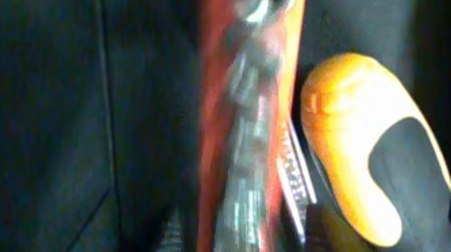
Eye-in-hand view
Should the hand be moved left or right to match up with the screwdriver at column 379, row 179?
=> Easy: right.
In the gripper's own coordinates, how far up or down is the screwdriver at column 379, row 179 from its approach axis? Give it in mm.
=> 5 mm up in the wrist view.
